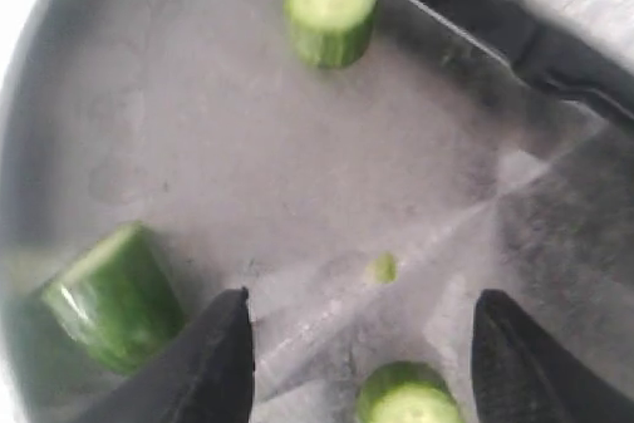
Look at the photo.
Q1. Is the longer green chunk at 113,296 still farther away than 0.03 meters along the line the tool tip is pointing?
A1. No.

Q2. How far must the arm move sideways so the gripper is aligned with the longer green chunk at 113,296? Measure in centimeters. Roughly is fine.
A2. left 5

